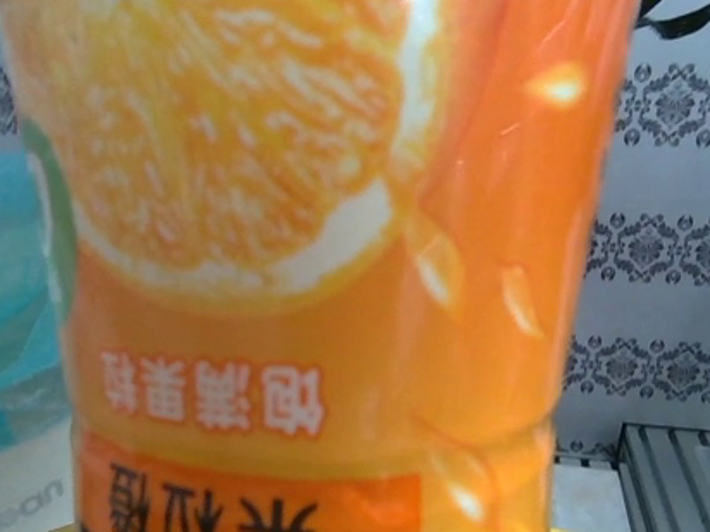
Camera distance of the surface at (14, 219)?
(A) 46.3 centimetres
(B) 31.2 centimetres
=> (A)
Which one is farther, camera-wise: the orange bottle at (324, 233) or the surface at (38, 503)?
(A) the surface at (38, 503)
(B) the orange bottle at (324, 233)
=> (A)
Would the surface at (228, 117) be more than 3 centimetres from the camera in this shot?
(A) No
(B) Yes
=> (B)
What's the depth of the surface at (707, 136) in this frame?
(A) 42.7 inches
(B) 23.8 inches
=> (B)
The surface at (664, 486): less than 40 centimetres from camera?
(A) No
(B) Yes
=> (A)
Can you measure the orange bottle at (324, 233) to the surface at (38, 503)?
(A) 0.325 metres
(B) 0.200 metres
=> (A)
